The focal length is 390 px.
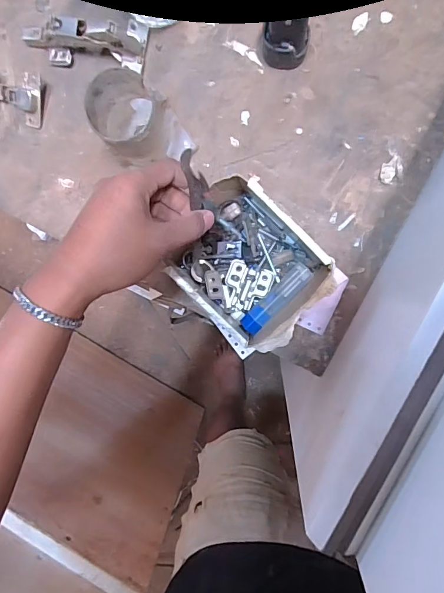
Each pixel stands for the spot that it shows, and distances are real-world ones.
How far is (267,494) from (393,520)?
305 mm

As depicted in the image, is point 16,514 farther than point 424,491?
Yes

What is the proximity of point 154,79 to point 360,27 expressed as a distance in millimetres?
248

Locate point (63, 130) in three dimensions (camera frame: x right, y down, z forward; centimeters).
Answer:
(-19.9, -20.8, 48.5)

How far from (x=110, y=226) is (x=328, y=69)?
0.342m

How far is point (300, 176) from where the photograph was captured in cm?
45.9

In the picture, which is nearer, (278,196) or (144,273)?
(144,273)

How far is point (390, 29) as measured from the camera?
446 millimetres

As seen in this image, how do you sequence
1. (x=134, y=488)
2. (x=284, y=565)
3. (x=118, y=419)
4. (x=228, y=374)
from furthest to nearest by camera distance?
1. (x=228, y=374)
2. (x=118, y=419)
3. (x=134, y=488)
4. (x=284, y=565)

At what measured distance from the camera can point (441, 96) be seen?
444 mm

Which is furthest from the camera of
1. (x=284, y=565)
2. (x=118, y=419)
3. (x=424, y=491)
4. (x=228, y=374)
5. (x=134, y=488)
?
(x=228, y=374)

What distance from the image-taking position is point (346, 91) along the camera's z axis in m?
0.452

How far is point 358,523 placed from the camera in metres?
0.257

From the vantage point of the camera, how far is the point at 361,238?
18.00 inches

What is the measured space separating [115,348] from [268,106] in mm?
1046

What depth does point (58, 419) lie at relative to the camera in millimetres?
712

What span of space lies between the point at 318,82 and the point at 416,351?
0.350 metres

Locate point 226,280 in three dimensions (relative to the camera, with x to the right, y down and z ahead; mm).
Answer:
(5, -18, 443)

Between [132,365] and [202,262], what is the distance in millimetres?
970

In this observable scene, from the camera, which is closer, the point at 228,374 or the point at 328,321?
the point at 328,321

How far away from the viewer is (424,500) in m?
0.235

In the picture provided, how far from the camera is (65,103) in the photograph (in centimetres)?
48.2

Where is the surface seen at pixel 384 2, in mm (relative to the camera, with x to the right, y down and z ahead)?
(186, -337, 444)
